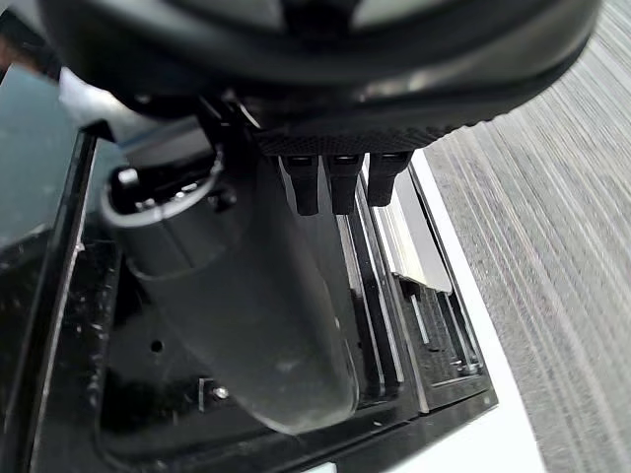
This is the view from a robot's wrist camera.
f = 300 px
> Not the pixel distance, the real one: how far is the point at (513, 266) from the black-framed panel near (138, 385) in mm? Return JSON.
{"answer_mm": 616}
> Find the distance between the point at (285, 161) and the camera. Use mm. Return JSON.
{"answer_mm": 107}
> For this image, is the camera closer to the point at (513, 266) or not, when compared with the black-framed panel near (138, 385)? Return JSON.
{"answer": false}
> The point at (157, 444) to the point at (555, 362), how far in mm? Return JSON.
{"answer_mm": 573}
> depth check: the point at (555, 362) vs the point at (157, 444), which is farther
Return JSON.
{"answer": "point at (555, 362)"}
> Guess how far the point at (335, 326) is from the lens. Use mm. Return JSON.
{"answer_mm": 98}
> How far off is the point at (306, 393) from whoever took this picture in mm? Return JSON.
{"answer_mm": 96}
